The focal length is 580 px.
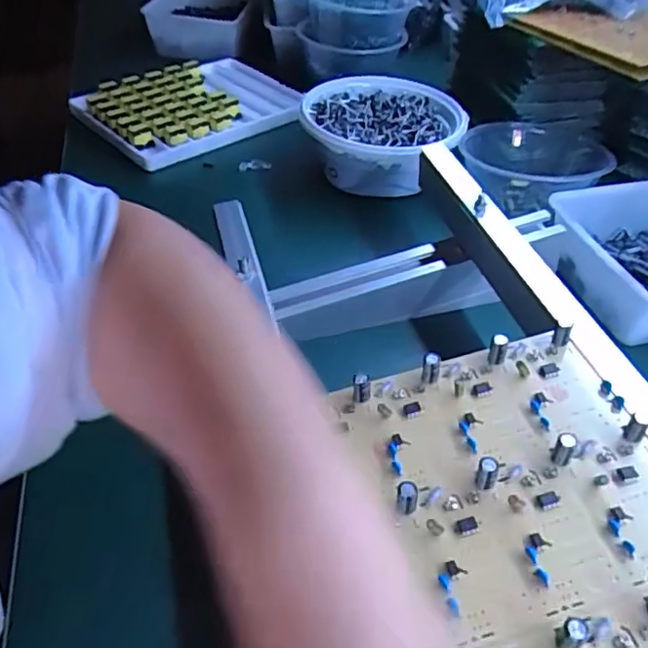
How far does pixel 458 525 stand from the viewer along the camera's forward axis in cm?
28.2

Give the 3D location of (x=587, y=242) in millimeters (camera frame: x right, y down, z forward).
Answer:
(225, -69, 493)

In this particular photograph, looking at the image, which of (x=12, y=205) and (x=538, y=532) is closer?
(x=12, y=205)

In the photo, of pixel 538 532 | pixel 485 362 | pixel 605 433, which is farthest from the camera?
pixel 485 362

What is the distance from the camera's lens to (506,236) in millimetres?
443

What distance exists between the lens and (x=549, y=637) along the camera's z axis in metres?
0.248

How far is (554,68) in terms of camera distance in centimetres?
61.0

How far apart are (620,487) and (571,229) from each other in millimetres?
260

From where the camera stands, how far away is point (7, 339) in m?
0.200

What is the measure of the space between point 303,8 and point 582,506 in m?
0.743

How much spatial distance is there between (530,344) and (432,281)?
13.2cm

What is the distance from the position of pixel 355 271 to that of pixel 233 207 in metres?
0.119

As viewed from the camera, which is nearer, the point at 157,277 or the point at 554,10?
the point at 157,277

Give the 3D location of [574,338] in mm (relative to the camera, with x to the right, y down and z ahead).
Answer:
(153, 9, 354)

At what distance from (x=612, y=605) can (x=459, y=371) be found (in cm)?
14.1

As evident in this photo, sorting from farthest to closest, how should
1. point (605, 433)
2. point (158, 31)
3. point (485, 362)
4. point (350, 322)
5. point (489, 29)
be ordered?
1. point (158, 31)
2. point (489, 29)
3. point (350, 322)
4. point (485, 362)
5. point (605, 433)

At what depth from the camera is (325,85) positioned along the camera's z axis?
66.3 cm

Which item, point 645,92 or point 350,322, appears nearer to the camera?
point 350,322

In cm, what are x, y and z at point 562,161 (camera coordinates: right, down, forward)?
(26.5, -18.0, 64.3)

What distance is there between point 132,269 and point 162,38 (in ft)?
2.725

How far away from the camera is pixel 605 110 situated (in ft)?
2.180

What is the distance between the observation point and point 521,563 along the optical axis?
0.269m

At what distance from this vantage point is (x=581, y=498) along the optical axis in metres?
0.289
